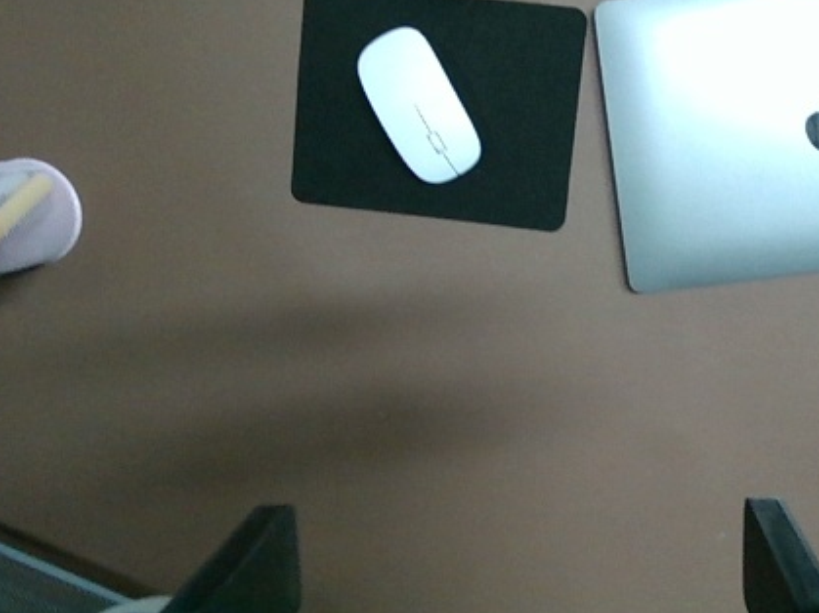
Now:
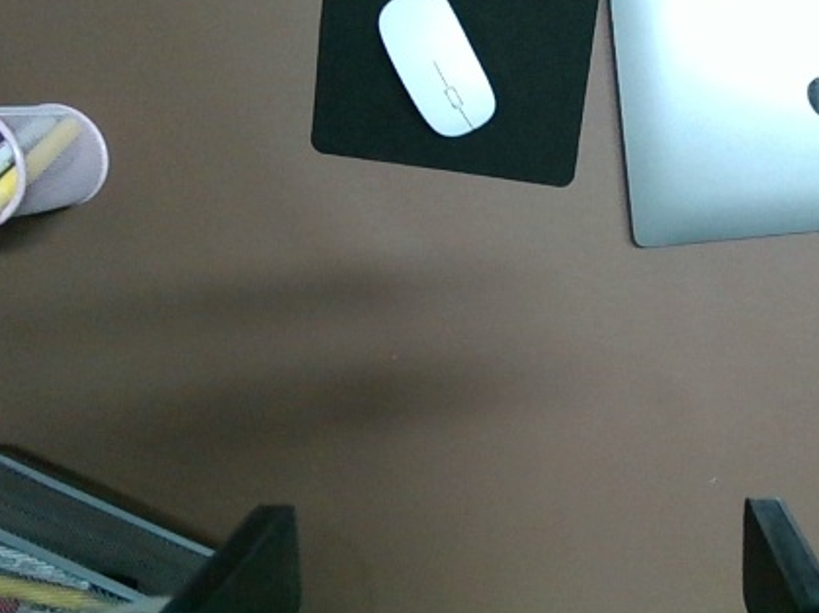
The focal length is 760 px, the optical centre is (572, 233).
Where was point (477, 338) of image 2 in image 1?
[469, 392]
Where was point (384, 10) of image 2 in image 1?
[362, 54]
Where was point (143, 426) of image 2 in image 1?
[121, 493]
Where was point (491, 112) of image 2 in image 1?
[476, 156]
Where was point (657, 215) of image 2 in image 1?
[653, 259]
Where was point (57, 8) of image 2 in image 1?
[27, 61]
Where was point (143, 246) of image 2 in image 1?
[119, 304]
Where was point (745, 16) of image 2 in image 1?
[738, 50]
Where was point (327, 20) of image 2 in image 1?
[305, 66]
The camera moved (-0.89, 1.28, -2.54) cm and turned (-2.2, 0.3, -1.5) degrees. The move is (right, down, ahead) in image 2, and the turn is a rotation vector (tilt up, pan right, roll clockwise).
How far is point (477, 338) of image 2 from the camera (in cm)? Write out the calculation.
Match in image 1: (469, 392)
Lens distortion: small
With the camera's turn undone = (469, 392) rotated by (2.2, -0.3, 1.5) degrees = (462, 359)
Parallax in y = 359 − 338 = 21 px
Pixels from centre = 359 − 233 = 126 px
Depth = (focal length × move down − pixels from centre × move ahead) / parallax = (760 × 1.28 − 126 × (-2.54)) / 21 = (972.8 − (-320.04)) / 21 = 1292.84 / 21 = 61.6 cm
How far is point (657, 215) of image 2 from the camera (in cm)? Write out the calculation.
Match in image 1: (653, 259)
Lens distortion: small
With the camera's turn undone = (653, 259) rotated by (2.2, -0.3, 1.5) degrees = (649, 232)
Parallax in y = 232 − 215 = 17 px
Pixels from centre = 232 − 233 = -1 px
Depth = (focal length × move down − pixels from centre × move ahead) / parallax = (760 × 1.28 − (-1) × (-2.54)) / 17 = (972.8 − 2.54) / 17 = 970.26 / 17 = 57.1 cm
